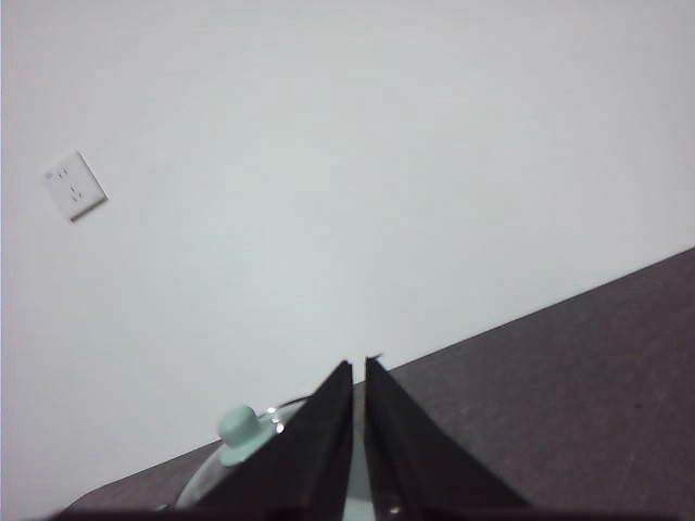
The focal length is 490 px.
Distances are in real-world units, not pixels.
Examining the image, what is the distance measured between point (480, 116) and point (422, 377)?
389 mm

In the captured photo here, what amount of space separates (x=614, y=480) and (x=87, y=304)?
0.82m

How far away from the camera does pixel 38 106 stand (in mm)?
788

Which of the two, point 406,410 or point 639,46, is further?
point 639,46

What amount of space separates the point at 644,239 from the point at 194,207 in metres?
0.68

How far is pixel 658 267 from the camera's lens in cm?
68.6

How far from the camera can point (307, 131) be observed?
0.73 m

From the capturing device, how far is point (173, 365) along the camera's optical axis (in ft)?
2.84

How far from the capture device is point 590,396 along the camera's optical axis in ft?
1.64

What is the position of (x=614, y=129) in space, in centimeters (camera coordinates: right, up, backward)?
(35.0, 17.6, -66.9)

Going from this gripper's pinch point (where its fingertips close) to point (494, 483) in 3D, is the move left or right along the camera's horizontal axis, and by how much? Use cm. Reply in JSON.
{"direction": "right", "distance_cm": 1.9}

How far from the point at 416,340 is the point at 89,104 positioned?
0.64 meters

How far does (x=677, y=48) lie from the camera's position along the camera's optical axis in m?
0.63

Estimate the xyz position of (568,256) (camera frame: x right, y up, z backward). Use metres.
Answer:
(0.312, 0.003, -0.721)

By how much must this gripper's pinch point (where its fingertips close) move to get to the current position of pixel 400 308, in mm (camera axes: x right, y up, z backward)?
(70, -51, -663)

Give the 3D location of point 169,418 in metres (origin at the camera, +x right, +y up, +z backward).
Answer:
(-0.339, -0.291, -0.897)

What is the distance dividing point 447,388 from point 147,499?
1.779ft

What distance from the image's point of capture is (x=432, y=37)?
676mm

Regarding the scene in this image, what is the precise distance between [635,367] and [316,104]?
20.93 inches

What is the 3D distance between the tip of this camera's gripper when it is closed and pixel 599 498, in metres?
0.35

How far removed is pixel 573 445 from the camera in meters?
0.45

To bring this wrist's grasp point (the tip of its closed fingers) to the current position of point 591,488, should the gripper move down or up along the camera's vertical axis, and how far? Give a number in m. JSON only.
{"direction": "down", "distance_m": 0.155}

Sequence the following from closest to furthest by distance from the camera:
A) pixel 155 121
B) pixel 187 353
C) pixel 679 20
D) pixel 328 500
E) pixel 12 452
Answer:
pixel 328 500
pixel 679 20
pixel 155 121
pixel 187 353
pixel 12 452

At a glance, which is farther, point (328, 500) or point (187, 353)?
point (187, 353)

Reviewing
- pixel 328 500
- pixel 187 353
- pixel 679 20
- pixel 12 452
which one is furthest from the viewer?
pixel 12 452

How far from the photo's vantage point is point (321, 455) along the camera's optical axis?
0.08 metres

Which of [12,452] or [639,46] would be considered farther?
[12,452]
